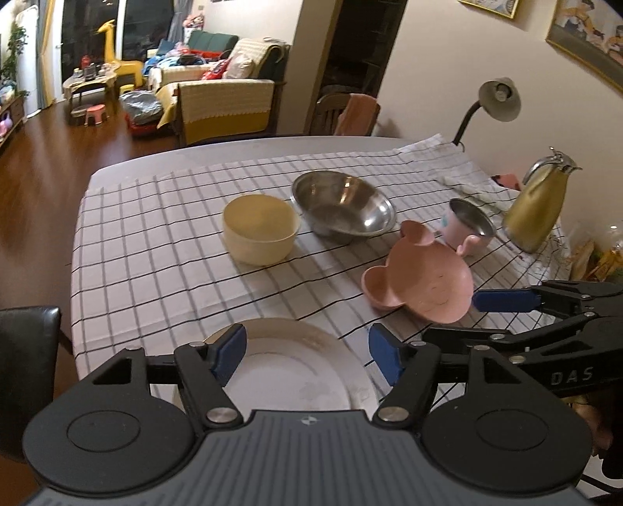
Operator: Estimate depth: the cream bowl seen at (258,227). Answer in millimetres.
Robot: 461 millimetres
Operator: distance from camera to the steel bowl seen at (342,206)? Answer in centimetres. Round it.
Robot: 56 centimetres
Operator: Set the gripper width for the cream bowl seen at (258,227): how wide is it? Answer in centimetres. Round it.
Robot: 11 centimetres
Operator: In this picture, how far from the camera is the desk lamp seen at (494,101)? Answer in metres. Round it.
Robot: 0.67 metres
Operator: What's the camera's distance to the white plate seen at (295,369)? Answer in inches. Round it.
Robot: 12 inches
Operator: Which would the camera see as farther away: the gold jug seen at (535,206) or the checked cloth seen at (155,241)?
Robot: The gold jug
